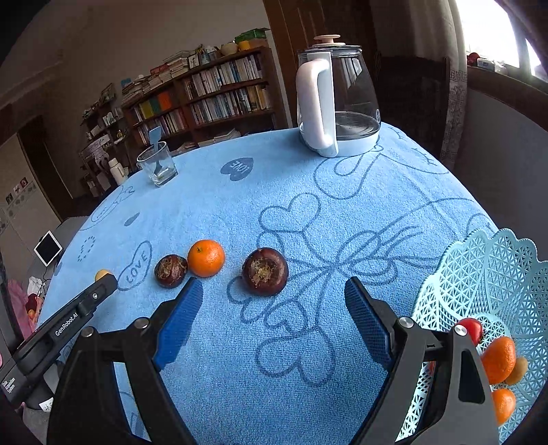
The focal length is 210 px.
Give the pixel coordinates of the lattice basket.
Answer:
(496, 274)

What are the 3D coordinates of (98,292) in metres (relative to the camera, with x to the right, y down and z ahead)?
(-0.158, 0.063, 0.136)

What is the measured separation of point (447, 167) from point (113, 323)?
1.253 metres

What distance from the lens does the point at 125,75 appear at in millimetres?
1448

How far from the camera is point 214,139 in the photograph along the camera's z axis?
5.748 feet

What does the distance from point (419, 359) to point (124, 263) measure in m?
0.334

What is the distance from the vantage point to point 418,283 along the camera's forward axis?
5.96 inches

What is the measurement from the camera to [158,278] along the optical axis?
20.2 centimetres

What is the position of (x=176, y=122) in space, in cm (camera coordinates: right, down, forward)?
(-92.5, -99.1, 172.1)

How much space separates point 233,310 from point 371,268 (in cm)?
13.2

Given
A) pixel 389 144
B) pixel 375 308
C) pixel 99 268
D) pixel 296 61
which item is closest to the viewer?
pixel 375 308

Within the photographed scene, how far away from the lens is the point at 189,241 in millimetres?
254

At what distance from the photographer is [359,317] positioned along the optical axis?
0.298ft

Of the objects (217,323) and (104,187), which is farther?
(104,187)

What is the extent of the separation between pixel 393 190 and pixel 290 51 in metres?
1.678

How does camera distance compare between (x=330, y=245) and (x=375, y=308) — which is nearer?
(x=375, y=308)

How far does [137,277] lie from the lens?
9.02 inches

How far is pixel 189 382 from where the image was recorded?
0.132 metres
